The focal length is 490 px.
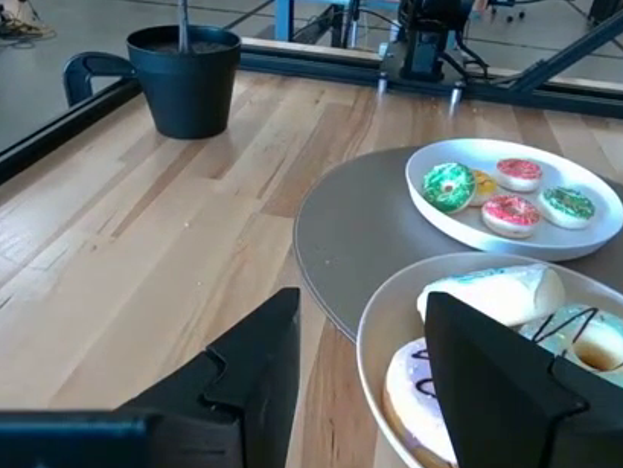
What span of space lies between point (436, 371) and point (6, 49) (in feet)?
13.226

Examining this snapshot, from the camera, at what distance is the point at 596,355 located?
280 millimetres

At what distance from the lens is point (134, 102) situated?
63.8 centimetres

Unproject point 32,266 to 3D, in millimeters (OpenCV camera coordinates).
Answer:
(-205, 24, 370)

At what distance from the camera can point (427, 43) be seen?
2.256 ft

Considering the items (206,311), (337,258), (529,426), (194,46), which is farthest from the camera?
(194,46)

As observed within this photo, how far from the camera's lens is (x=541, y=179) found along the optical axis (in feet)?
1.574

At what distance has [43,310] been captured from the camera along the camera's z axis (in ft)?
1.095

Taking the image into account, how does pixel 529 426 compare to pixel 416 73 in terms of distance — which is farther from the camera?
pixel 416 73

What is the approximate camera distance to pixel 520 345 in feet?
0.255

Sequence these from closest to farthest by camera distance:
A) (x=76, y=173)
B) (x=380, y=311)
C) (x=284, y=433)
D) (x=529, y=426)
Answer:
(x=529, y=426) → (x=284, y=433) → (x=380, y=311) → (x=76, y=173)

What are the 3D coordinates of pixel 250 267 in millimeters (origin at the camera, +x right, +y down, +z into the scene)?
(-46, 25, 378)

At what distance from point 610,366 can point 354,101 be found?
19.54 inches

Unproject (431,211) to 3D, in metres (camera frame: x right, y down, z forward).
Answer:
(0.103, -0.019, 0.417)

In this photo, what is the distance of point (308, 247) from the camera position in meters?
0.402

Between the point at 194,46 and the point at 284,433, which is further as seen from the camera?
the point at 194,46

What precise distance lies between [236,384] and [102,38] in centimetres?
367.5

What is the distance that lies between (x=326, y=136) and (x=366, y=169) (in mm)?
90

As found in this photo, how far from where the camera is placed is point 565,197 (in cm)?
44.0

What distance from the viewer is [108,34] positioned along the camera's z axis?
10.964 ft

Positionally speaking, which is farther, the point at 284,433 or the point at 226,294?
the point at 226,294

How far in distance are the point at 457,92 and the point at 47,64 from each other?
10.374 ft

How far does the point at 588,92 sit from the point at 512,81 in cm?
11.7
